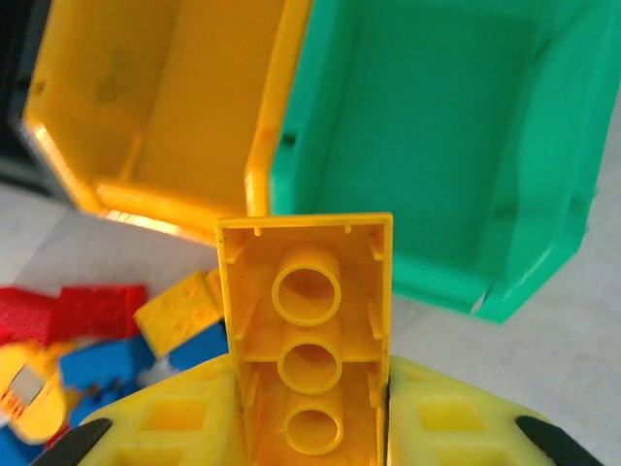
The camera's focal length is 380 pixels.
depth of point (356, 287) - 8.6cm.
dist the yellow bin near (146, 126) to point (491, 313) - 23.0cm.
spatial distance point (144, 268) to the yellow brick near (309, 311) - 20.3cm.
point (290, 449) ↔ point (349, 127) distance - 18.1cm.
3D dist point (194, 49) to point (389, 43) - 12.3cm.
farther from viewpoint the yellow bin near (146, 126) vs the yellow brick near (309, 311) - The yellow bin.
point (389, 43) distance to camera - 22.5cm.
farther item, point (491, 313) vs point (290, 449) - Point (491, 313).
